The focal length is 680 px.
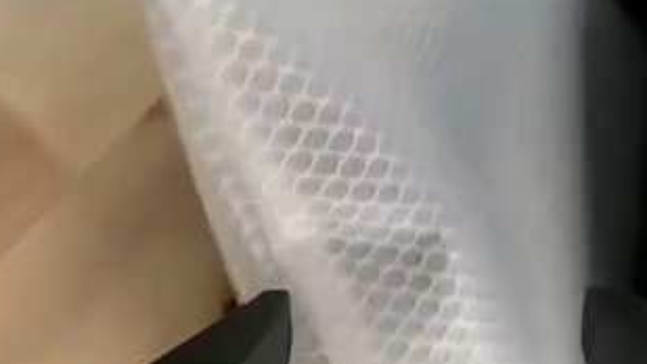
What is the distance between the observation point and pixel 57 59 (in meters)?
0.182

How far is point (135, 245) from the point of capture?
0.196 meters

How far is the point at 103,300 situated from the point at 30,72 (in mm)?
63

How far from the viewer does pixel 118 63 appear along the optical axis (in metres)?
0.193

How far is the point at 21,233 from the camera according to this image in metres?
0.175

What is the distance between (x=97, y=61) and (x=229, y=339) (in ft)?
0.419

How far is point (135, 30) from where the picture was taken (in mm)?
197

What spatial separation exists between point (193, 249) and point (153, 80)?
5.1 cm

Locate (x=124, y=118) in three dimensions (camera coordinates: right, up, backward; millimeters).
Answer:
(-55, 18, -194)

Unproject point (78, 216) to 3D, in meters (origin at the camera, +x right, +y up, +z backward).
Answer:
(-0.064, -0.009, -0.185)

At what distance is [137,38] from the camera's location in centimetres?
19.7

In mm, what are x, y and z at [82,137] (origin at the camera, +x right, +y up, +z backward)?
(-63, 12, -186)

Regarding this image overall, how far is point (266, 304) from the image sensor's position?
0.315 feet

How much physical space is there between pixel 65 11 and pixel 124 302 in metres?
0.079

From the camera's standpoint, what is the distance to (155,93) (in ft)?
0.658

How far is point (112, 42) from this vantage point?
7.56 inches
